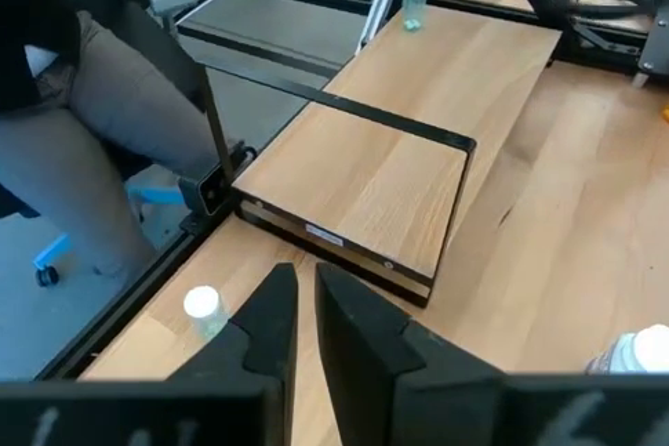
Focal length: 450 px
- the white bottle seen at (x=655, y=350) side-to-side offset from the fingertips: 205 mm right
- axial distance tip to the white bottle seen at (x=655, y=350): 109 mm
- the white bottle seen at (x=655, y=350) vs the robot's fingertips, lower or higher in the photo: lower
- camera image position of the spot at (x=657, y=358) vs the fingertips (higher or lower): lower
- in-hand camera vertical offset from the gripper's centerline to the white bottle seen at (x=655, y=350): 107 mm down
